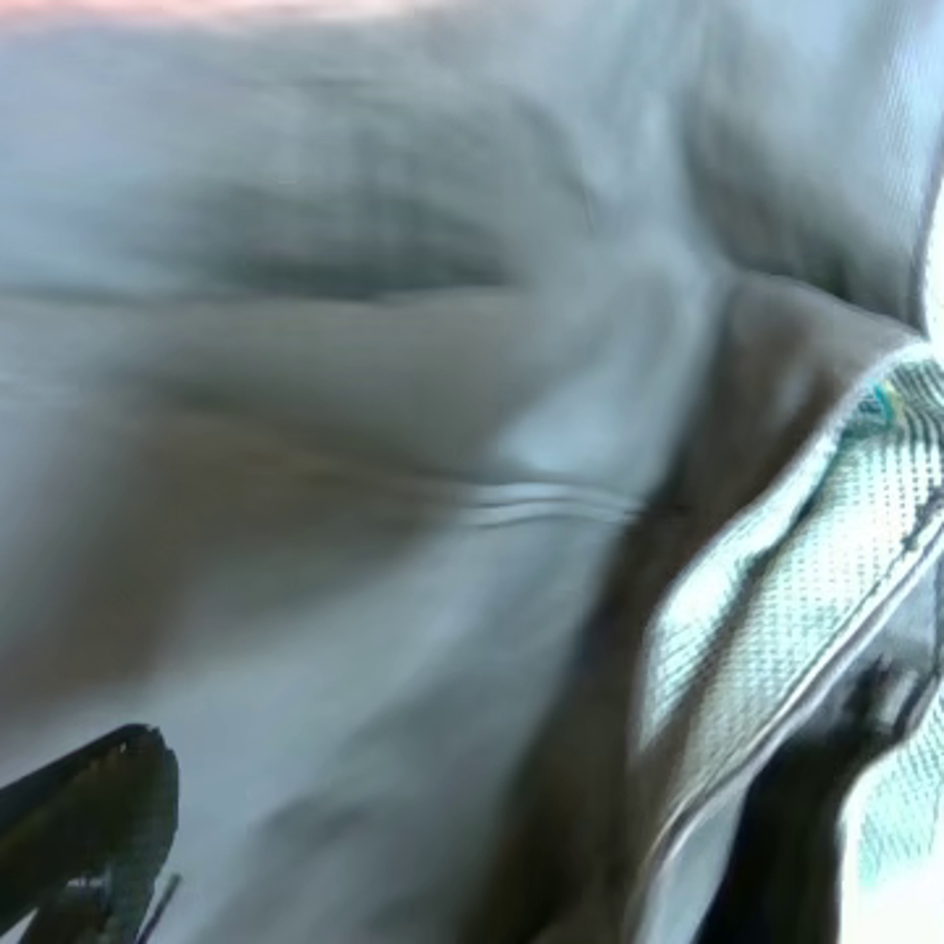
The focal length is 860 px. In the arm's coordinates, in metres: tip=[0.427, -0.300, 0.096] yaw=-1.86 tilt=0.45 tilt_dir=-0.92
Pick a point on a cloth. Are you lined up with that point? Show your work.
Cloth: at (386, 365)
Spot straight below the gripper: (460, 588)
Gap right in the picture ≈ -0.015 m
Gap up in the picture ≈ 0.048 m
Picture right, in the arm's axes = (cos(yaw), sin(yaw)) = (cos(-1.86), sin(-1.86)) = (-0.285, -0.958)
Picture up, in the arm's axes = (-sin(yaw), cos(yaw)) = (0.958, -0.285)
Move = gap right × picture right + gap up × picture up = -0.015 × (-0.285, -0.958) + 0.048 × (0.958, -0.285) = (0.050, 0.001) m
Goal = tip + move = (0.427, -0.300) + (0.050, 0.001) = (0.477, -0.299) m
Length of the move = √(0.050² + 0.001²) = 0.050 m
Lined up (within 0.02 m)? 0.050 ≥ 0.02, so no
